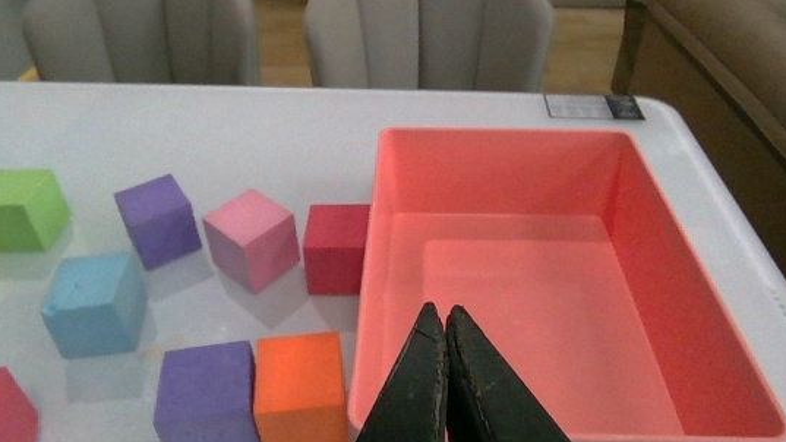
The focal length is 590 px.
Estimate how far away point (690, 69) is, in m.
1.356
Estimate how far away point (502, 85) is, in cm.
109.2
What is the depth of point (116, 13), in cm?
114.3
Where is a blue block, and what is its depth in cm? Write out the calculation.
Pixel: (97, 297)
Edge pixels: (43, 311), (144, 300)
Apparent size = sqrt((144 - 43)**2 + (311 - 300)**2) = 102 px
Physical size ~ 8.1 cm
Distance = focal length * physical size / apparent size = 590 * 8.1 / 102 = 46.9 cm
